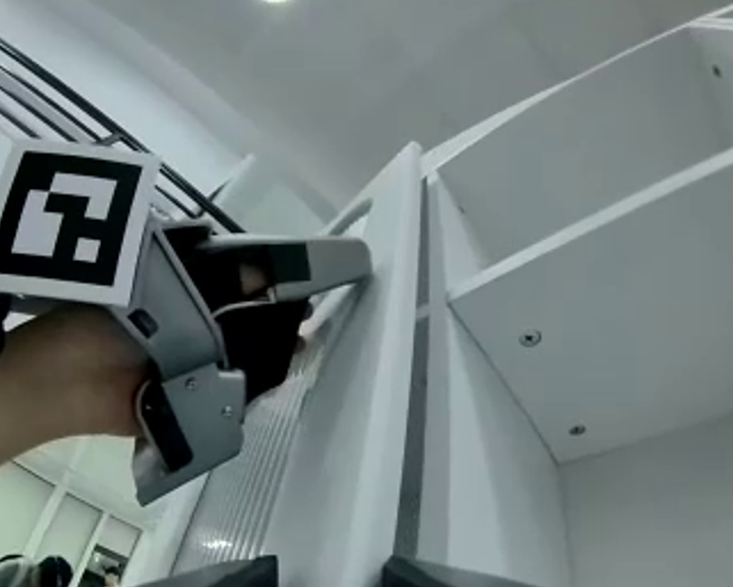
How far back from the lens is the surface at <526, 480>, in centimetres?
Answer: 21.2cm.
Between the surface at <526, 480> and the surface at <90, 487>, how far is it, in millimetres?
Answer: 5439mm.
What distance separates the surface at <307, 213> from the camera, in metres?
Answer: 4.305m.
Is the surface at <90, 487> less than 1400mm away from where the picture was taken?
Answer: No.
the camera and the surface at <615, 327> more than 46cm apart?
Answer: No.
